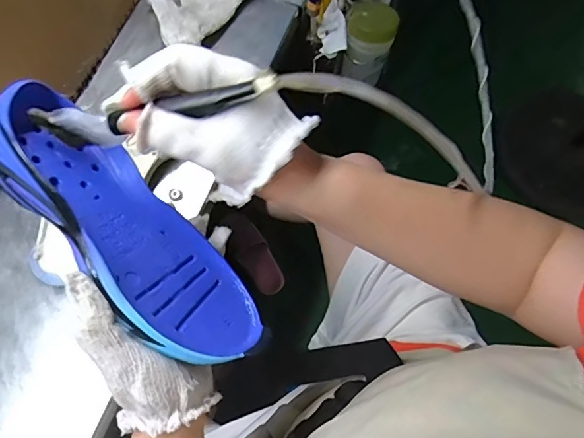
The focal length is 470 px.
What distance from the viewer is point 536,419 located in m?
0.219

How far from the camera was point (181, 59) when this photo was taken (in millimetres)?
272

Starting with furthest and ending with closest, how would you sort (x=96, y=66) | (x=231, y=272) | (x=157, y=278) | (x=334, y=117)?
(x=334, y=117) > (x=96, y=66) > (x=231, y=272) > (x=157, y=278)

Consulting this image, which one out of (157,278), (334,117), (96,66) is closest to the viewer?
(157,278)

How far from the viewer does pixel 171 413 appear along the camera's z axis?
29.6 cm

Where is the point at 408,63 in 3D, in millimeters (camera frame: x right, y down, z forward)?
(318, -424, 1306)

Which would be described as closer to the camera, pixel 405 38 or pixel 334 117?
pixel 405 38

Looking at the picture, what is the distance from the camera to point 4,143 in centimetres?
28.0

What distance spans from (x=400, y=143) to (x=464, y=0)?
0.977m

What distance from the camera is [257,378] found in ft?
3.701

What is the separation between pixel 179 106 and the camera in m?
0.275

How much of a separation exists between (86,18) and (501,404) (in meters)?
0.666

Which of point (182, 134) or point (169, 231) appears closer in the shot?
point (182, 134)

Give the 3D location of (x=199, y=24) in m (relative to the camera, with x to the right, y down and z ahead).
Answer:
(-0.123, -0.258, 0.622)

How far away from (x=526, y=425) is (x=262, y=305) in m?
1.056

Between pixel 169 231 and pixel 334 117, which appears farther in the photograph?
pixel 334 117

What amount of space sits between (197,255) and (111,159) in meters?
0.093

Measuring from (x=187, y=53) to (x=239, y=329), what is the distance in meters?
0.189

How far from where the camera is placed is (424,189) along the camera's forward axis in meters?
0.329

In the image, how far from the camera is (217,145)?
10.80 inches

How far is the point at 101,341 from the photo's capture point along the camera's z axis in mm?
274

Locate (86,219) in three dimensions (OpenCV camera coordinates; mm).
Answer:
(-134, 0, 300)

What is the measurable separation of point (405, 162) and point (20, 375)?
1.227 m
